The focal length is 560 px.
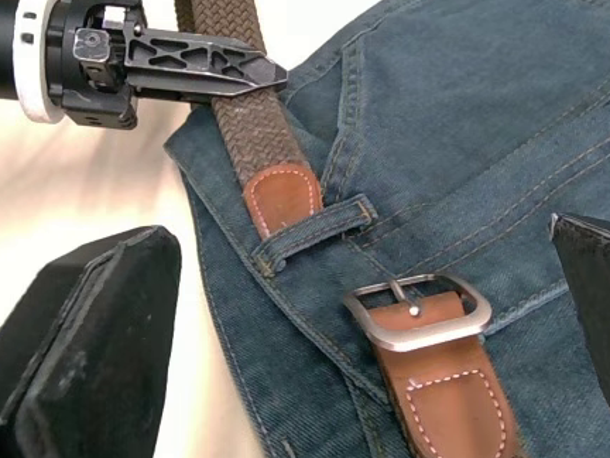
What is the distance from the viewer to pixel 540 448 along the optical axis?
0.168 meters

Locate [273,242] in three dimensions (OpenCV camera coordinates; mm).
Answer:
(-13, 5, 232)

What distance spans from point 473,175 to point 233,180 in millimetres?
111

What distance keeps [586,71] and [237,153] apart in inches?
7.24

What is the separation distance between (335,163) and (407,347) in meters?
0.117

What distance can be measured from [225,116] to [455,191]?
0.364ft

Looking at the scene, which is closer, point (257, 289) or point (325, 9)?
point (257, 289)

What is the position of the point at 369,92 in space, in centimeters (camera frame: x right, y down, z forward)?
(3.7, -7.8, 31.1)

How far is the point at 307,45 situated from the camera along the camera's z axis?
37.1 cm

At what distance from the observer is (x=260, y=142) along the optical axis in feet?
0.808

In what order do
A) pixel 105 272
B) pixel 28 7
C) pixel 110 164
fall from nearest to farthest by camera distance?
1. pixel 105 272
2. pixel 28 7
3. pixel 110 164

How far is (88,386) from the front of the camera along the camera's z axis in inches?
2.53

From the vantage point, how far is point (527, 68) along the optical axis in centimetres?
28.9

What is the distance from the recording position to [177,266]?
103mm

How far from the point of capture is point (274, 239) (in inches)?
9.06

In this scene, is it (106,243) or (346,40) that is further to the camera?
(346,40)

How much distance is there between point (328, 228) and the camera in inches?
9.03

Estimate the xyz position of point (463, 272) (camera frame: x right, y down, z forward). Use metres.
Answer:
(0.061, 0.016, 0.212)

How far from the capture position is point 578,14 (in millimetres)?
303

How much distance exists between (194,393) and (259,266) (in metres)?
0.057

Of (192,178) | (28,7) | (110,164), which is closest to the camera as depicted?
(28,7)

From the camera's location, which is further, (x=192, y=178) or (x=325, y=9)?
(x=325, y=9)

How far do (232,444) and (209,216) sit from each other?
0.103 m
